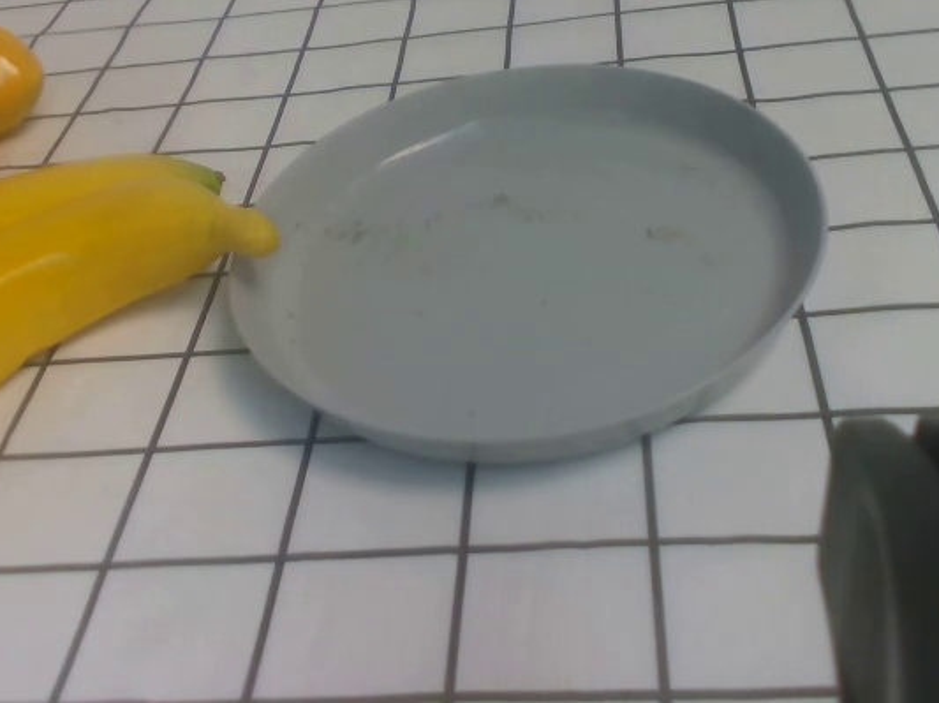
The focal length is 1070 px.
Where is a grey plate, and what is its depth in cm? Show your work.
Position in the image: (532, 263)
Endpoints: (232, 304), (826, 225)
Apparent size = sqrt((826 - 232)^2 + (304 - 225)^2) = 599 px
Actual size: about 18.7 cm
Distance from the camera = focal length * actual size / apparent size = 1070 * 18.7 / 599 = 33.4 cm
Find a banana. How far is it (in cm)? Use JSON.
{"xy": [122, 244], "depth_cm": 34.4}
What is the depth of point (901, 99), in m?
0.400
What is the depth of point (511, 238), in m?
0.365
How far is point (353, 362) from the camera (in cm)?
33.2
